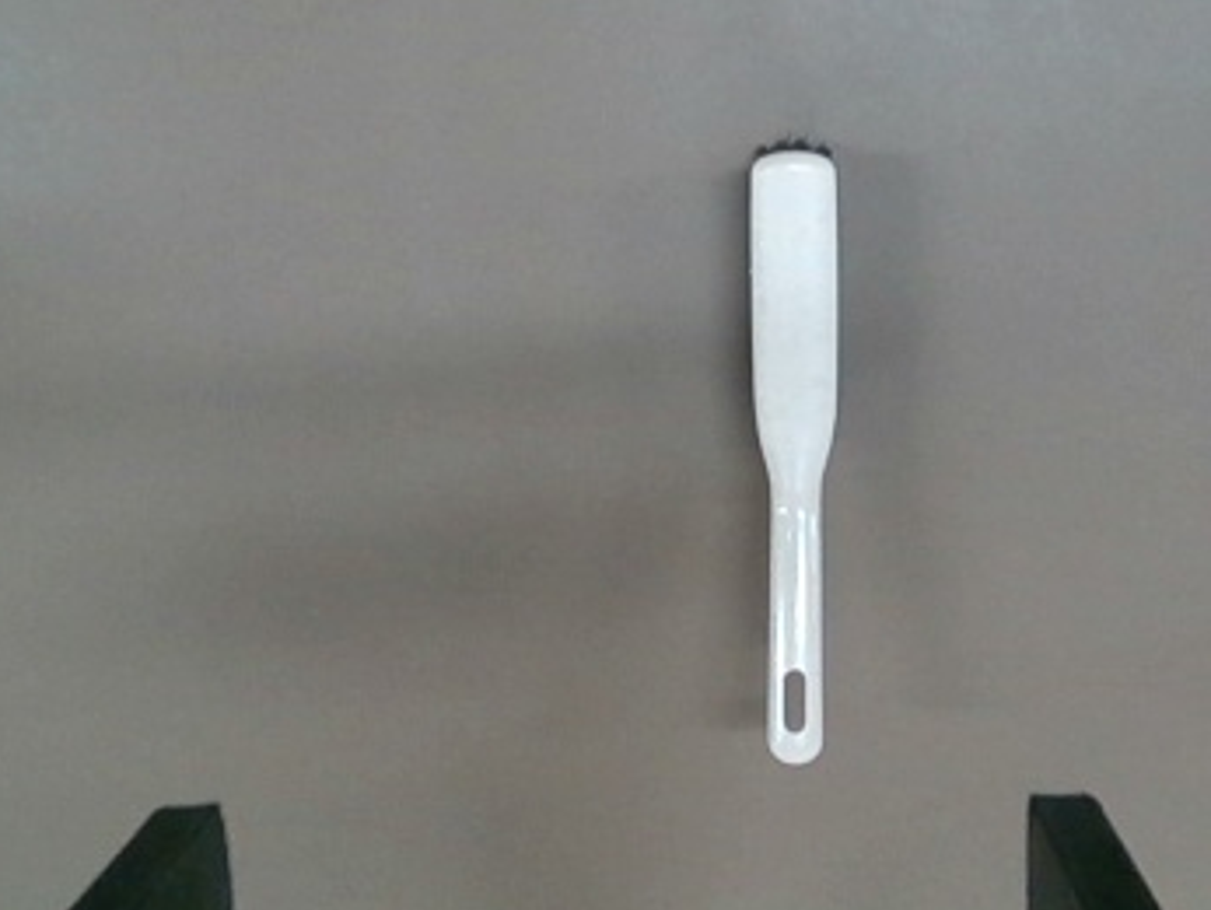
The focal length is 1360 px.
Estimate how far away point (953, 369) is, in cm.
66.3
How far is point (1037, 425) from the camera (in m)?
0.664
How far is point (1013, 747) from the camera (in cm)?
69.2
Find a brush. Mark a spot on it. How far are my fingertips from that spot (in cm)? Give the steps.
Where the fingertips would meet: at (630, 824), depth ~ 16.4 cm
Brush: at (796, 432), depth ~ 62.2 cm
Forward = object depth - fingertip depth = 62.2 - 16.4 = 45.8 cm
Right of the fingertips ~ 4.6 cm
Down from the fingertips ~ -1.3 cm
Straight-line distance = sqrt(forward**2 + right**2 + down**2) = sqrt(45.8**2 + 4.6**2 + (-1.3)**2) = 46.0 cm
